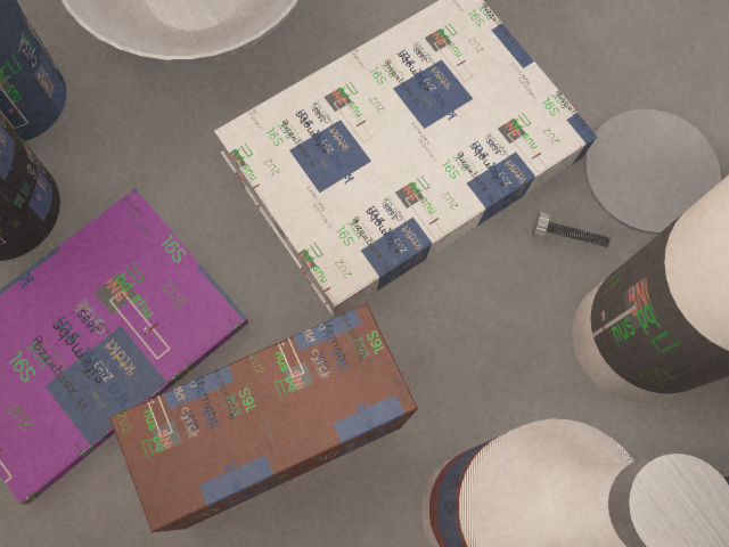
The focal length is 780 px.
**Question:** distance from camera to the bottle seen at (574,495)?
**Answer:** 267 mm.

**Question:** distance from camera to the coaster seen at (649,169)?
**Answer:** 580 mm.

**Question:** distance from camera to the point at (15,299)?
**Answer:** 519 mm.

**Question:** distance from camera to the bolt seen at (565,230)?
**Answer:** 554 mm.

